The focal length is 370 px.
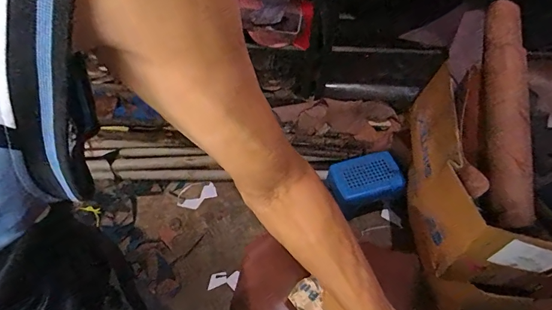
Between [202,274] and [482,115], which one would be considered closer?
[482,115]

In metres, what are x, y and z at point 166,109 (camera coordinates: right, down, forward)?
(-0.069, -0.029, 0.234)

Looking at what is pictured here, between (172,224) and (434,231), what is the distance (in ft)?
3.04

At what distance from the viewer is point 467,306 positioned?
1.14 meters

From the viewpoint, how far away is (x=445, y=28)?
120.1 cm

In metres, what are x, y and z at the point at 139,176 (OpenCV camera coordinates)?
(-0.539, 0.086, 1.461)

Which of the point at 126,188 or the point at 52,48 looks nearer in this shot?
the point at 52,48

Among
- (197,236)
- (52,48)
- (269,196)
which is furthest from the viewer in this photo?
(197,236)

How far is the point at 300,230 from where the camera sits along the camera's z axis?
1.171ft

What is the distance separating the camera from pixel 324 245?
1.177ft

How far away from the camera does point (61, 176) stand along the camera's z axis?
0.671 ft

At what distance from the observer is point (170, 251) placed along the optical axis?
4.375ft

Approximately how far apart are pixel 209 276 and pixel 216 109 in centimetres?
115.6

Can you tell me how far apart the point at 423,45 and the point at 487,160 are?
45.1 centimetres

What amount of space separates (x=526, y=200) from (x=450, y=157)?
24.9cm

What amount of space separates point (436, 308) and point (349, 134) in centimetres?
70.3

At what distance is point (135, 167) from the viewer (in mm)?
1466

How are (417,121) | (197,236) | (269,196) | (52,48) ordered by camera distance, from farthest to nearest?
1. (197,236)
2. (417,121)
3. (269,196)
4. (52,48)

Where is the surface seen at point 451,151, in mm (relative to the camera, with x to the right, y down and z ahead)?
(484, -8, 1000)

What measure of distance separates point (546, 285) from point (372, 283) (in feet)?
2.60

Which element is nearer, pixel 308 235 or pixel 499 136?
pixel 308 235

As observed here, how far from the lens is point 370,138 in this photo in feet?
4.81

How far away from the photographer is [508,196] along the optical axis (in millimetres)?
1018
